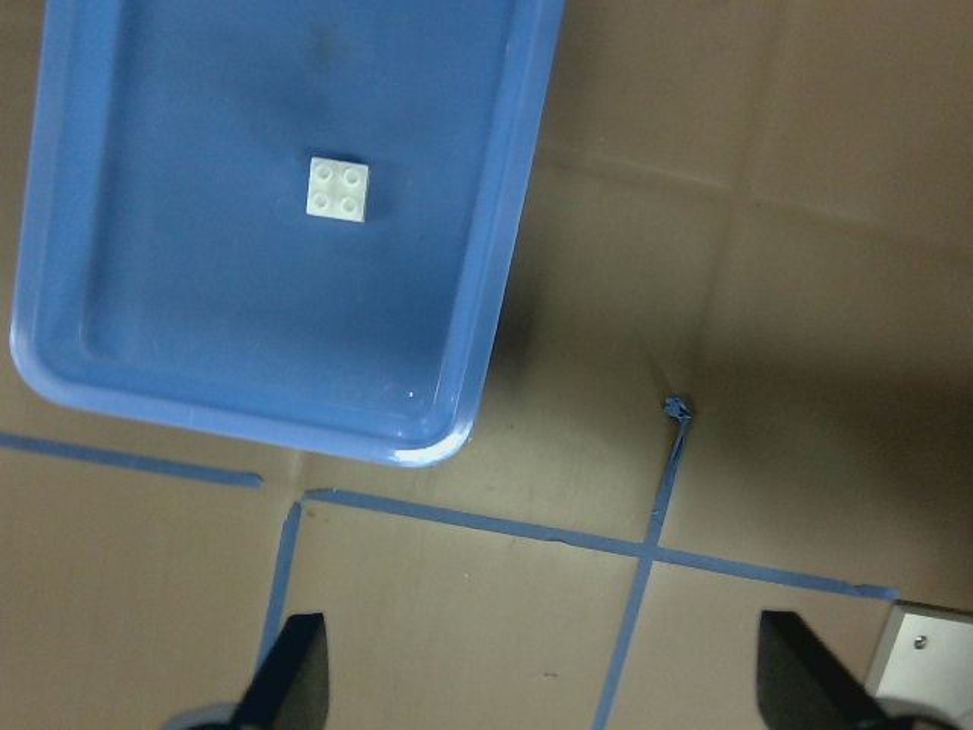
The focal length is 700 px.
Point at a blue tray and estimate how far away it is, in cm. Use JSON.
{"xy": [184, 297], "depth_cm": 42.3}
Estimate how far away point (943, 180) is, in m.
0.45
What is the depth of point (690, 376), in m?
0.46
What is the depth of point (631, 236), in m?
0.44
